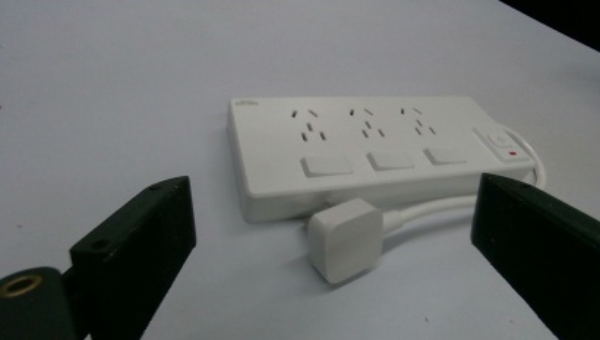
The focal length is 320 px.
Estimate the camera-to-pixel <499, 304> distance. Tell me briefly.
I'd estimate 17.3cm.
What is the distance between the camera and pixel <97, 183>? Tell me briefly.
Somewhere near 18.1cm.
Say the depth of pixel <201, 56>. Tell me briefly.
Somewhere near 29.4cm.
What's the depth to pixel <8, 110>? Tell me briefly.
20.8cm.
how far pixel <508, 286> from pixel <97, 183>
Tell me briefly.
Roughly 24.4cm.
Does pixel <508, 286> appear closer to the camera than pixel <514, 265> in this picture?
No
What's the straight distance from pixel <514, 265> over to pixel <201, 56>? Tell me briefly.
I'd say 29.0cm.
